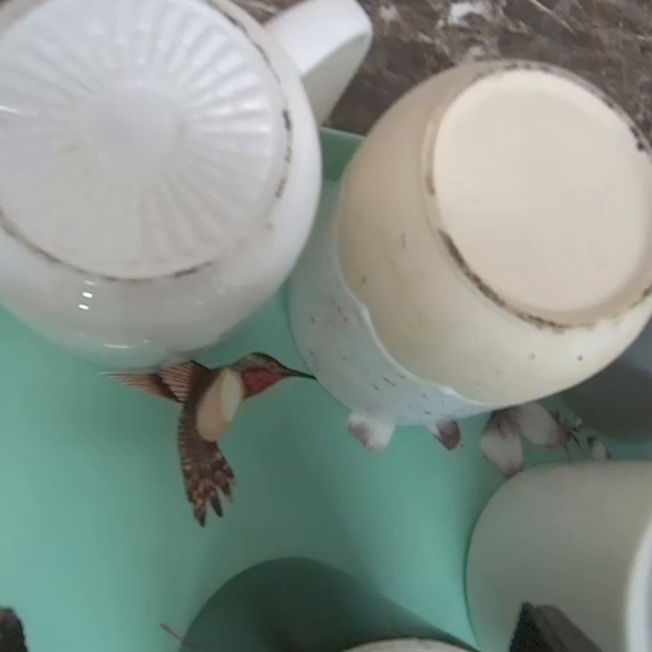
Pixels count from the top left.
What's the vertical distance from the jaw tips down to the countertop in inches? Roughly 4.5 in
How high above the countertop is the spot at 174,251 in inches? Roughly 3.6 in
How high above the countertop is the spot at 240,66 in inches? Roughly 3.6 in
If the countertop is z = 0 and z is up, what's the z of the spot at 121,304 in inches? Roughly 3.4 in
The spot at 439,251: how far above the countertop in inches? Roughly 3.8 in
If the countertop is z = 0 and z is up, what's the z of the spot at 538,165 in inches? Roughly 3.9 in
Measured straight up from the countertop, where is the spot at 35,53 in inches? Roughly 3.6 in
